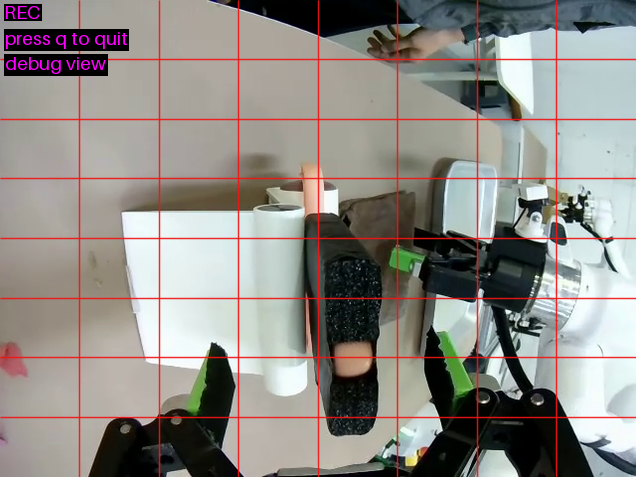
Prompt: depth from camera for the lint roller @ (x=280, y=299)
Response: The lint roller @ (x=280, y=299) lies at roughly 18.0 cm from the camera.

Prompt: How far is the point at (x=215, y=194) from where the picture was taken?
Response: From where the picture was taken, the point at (x=215, y=194) is about 23.9 cm away.

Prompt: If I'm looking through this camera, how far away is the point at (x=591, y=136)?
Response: The photo places the point at (x=591, y=136) at a depth of 269.5 cm.

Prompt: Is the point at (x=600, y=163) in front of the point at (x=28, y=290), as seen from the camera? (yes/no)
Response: No.

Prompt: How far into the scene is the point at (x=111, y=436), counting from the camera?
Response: Measured from the camera, the point at (x=111, y=436) is 8.3 cm away.

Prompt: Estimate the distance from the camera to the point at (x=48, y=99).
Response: The point at (x=48, y=99) lies at roughly 13.9 cm from the camera.

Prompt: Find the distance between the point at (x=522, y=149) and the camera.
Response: The estimated depth of the point at (x=522, y=149) from the camera is 157.9 cm.

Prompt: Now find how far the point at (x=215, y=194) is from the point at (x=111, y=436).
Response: A straight line from the point at (x=111, y=436) to the point at (x=215, y=194) would be 18.4 cm long.

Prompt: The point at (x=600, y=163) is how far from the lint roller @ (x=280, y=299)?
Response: Between the lint roller @ (x=280, y=299) and the point at (x=600, y=163), the distance is 382.9 cm.

